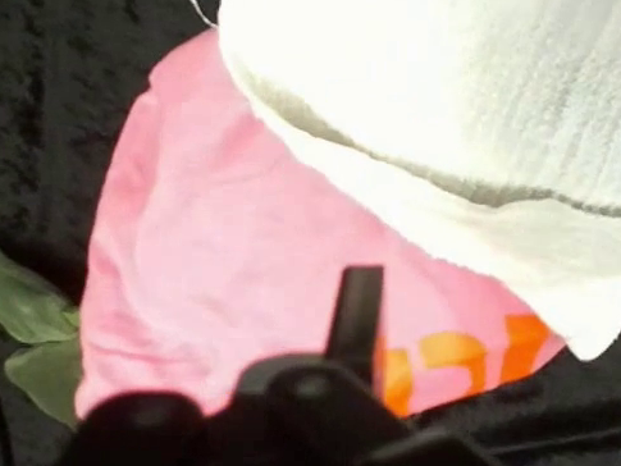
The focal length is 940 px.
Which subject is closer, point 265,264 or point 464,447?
point 464,447

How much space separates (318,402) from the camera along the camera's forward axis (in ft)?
0.381

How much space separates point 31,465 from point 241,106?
0.277 m

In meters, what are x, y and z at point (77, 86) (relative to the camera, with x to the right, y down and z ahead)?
(-0.108, -0.069, 0.455)

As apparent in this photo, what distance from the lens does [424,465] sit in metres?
0.095

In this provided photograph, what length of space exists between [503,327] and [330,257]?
3.12 inches

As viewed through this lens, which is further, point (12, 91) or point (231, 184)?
point (12, 91)

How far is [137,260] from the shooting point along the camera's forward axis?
0.411m

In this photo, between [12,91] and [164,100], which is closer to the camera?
[164,100]

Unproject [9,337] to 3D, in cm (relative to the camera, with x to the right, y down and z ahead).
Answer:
(-15.3, 5.3, 51.2)

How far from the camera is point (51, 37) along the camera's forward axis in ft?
1.468

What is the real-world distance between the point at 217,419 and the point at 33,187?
38.0 cm

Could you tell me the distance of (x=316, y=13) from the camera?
273mm

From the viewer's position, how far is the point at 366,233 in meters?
0.372

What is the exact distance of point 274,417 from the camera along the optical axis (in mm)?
116

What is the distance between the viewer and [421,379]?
39.8cm

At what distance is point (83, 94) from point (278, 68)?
0.667 feet

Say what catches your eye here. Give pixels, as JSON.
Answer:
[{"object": "folded white cloth", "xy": [480, 35]}]
